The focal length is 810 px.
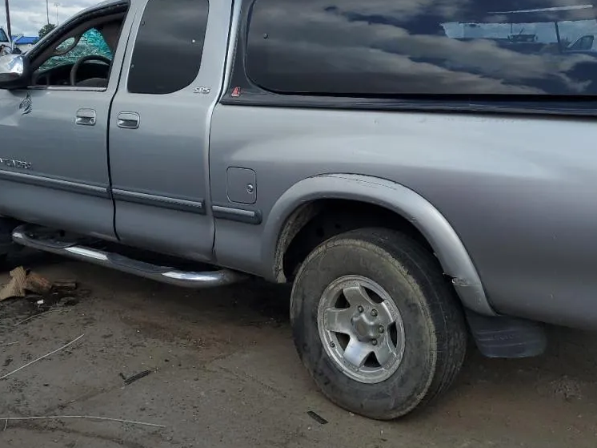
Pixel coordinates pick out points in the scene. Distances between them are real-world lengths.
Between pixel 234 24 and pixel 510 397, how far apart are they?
2.31 metres

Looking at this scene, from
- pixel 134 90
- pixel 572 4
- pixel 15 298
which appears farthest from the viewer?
pixel 15 298

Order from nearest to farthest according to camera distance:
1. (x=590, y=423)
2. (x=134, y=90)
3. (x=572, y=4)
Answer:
(x=572, y=4) < (x=590, y=423) < (x=134, y=90)

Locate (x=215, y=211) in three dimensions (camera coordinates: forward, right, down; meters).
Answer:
(4.13, -0.41, -0.06)

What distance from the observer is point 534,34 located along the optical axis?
3.10 metres

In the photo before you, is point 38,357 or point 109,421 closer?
point 109,421

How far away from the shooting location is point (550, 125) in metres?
2.95

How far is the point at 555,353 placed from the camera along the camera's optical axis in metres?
4.39

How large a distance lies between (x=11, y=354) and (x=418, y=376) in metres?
2.36

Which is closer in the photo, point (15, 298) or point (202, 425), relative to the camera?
point (202, 425)

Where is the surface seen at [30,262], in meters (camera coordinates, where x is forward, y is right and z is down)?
(6.31, -2.02, 0.29)

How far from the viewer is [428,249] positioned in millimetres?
3534

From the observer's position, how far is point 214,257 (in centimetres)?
426

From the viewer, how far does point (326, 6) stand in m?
3.80

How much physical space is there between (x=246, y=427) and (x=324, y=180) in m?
1.16

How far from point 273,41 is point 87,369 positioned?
6.41 ft

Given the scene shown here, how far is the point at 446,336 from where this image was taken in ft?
11.2

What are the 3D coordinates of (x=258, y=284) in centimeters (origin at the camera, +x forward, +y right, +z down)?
(570, -28, 42)

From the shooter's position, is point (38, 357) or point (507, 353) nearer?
point (507, 353)

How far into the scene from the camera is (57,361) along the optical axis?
447 centimetres

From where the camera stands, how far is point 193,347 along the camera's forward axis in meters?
4.63

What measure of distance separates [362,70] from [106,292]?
2815 mm

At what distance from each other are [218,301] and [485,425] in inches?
88.7
